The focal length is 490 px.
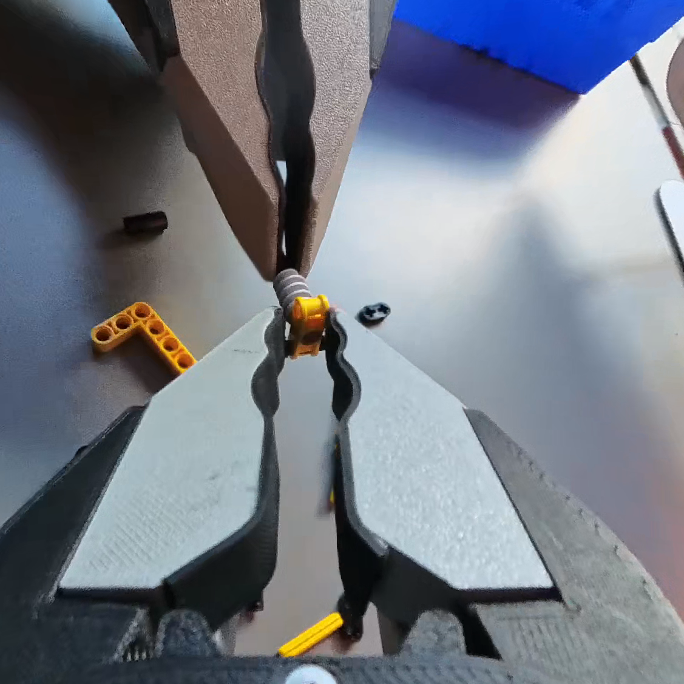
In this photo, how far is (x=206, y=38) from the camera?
12.6 cm

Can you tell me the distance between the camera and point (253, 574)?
7.0 cm

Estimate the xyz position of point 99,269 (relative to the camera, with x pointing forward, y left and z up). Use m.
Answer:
(0.181, 0.093, 0.027)

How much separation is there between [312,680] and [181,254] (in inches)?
6.93

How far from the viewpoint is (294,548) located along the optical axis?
0.169m

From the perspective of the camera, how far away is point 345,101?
149mm

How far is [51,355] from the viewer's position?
0.160 m

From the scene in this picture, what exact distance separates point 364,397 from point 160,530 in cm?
4.6

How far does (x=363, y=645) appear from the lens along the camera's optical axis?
0.165m

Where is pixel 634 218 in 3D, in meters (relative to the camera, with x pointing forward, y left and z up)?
(0.362, -0.202, 0.085)

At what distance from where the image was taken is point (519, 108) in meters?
0.358

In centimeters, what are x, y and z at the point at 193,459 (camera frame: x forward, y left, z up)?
(8.1, 2.6, -2.0)

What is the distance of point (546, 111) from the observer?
0.372m

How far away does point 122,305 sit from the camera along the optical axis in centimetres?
17.8
